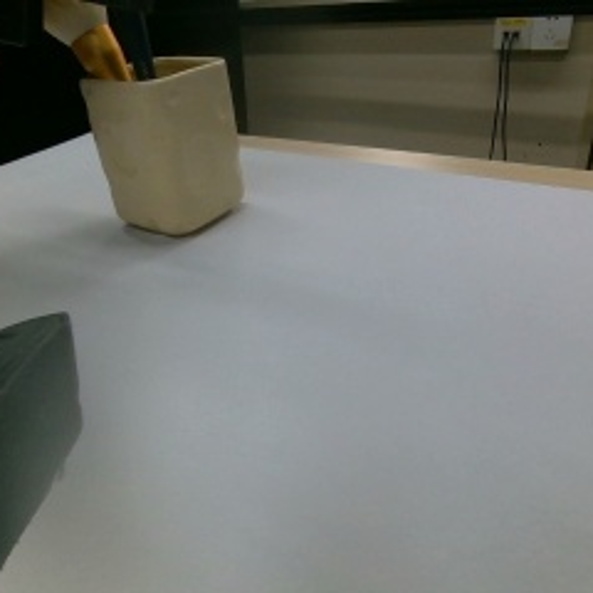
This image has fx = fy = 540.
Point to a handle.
x=102, y=50
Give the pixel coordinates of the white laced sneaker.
White laced sneaker not visible.
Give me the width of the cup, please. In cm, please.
9.8 centimeters.
